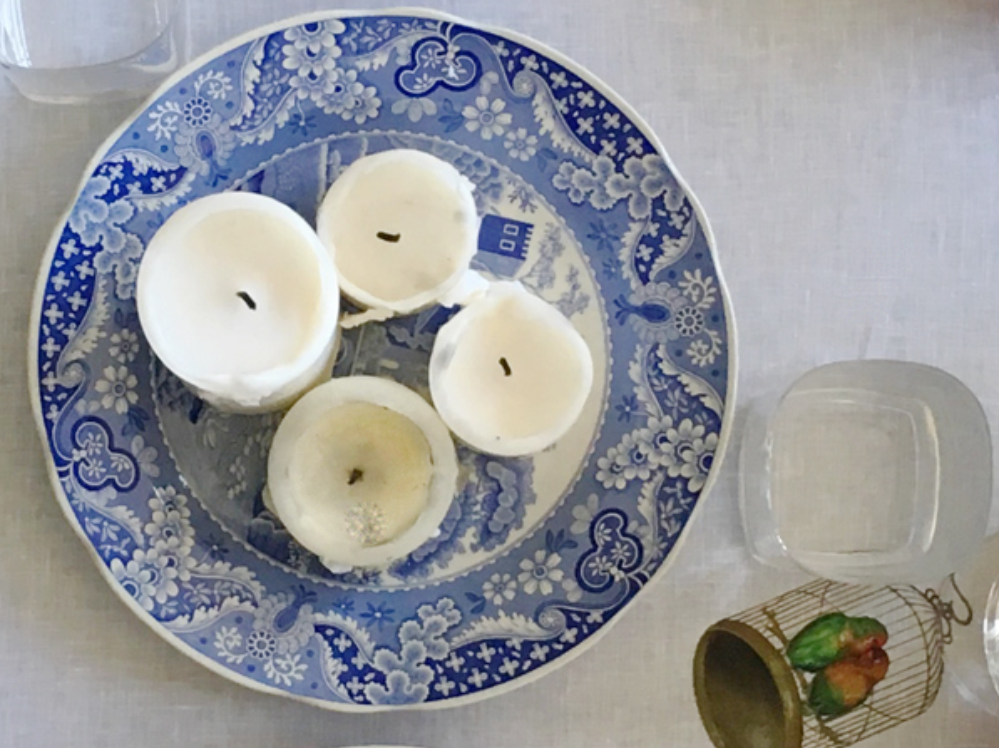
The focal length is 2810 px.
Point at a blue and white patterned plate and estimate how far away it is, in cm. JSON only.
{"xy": [504, 512], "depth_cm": 104.0}
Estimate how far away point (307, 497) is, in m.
1.02
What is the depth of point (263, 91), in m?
1.04
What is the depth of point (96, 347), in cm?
103.6
